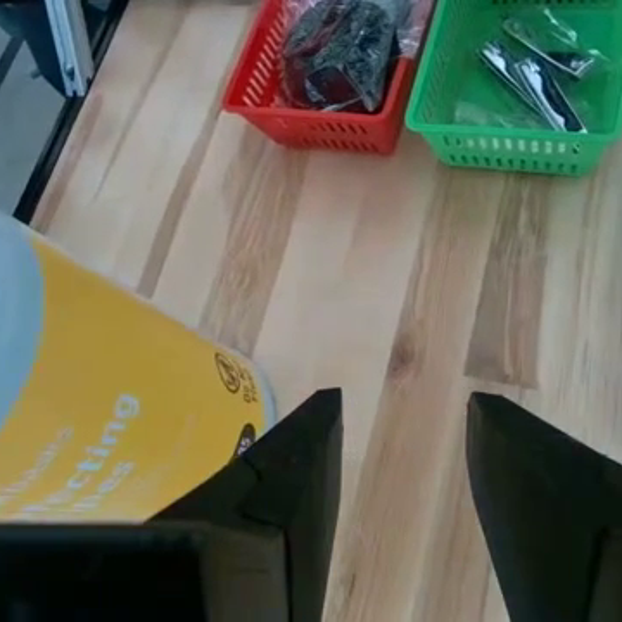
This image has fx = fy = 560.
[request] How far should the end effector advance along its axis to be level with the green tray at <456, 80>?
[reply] 11.8in
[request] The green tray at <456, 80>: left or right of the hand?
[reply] right
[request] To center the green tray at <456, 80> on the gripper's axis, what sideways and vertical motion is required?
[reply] 2.3in to the right, 2.7in up
